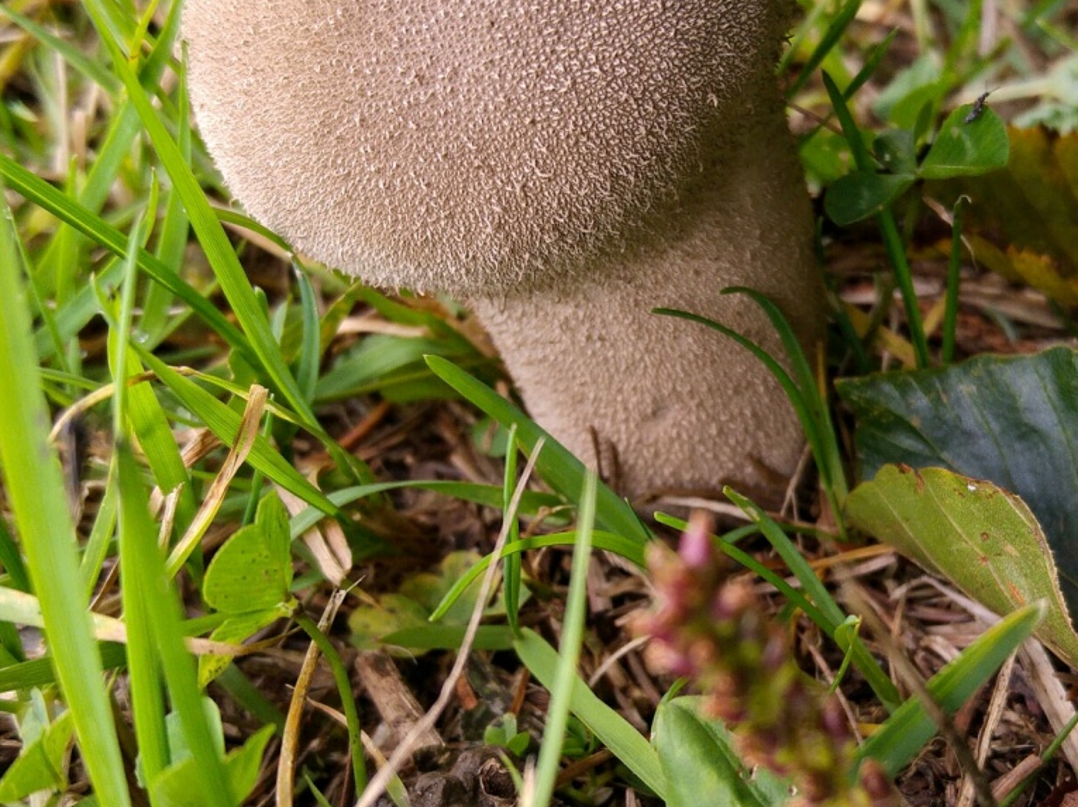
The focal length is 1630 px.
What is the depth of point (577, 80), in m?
0.148
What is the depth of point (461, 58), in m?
0.148
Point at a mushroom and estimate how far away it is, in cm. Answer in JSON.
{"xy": [531, 65], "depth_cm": 14.7}
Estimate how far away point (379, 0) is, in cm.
14.9
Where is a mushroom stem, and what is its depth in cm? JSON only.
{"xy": [678, 365], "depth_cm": 18.3}
